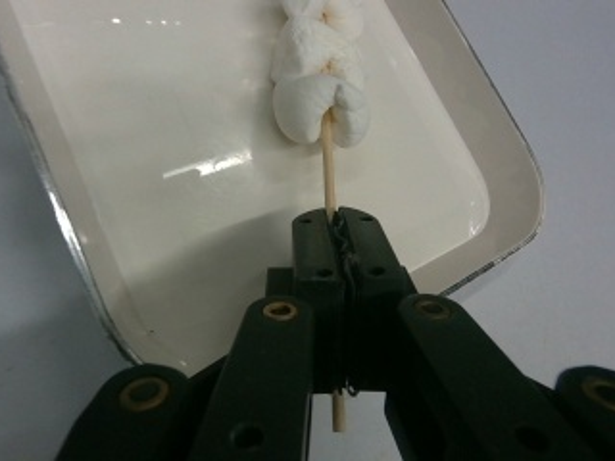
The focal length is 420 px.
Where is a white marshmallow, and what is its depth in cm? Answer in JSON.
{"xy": [304, 97], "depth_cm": 10.0}
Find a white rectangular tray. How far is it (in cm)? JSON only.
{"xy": [179, 179], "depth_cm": 11.3}
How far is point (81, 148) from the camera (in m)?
0.105
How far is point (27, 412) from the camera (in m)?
0.085
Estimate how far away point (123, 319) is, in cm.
9.3
